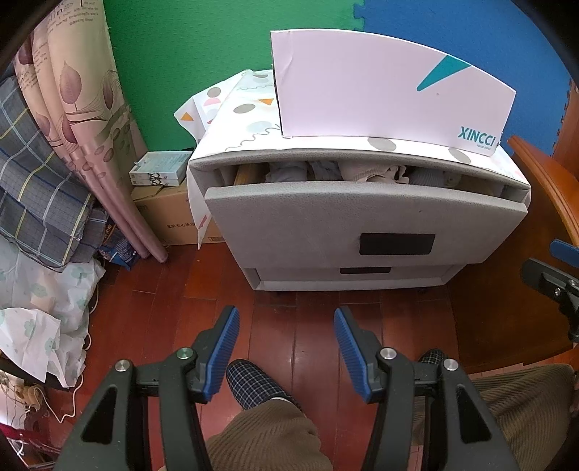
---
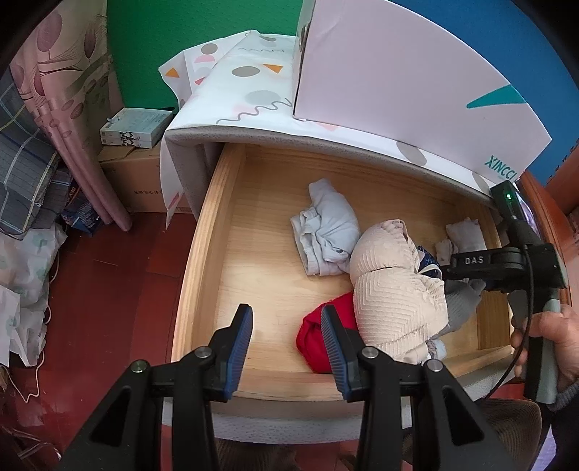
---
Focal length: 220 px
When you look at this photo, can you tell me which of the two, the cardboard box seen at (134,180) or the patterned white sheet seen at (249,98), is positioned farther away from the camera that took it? the cardboard box
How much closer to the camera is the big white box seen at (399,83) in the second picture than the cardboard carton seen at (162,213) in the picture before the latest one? 0.467 m
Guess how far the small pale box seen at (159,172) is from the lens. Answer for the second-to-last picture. 0.534 m
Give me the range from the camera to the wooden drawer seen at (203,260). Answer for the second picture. 0.172 m
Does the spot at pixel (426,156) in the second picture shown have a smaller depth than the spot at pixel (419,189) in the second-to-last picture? yes
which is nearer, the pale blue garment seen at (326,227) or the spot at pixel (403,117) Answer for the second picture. the spot at pixel (403,117)
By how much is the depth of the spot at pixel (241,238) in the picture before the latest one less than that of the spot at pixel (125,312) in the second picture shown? 0.209 m
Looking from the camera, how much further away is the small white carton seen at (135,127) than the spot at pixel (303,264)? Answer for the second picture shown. 0.154 m
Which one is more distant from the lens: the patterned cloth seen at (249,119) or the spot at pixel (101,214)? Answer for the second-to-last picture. the spot at pixel (101,214)
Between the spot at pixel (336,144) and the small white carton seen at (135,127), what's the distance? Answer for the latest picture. 0.545 m
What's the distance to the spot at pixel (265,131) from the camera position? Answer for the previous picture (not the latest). 0.224 m
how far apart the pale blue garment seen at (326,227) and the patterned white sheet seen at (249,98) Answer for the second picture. 0.154 m
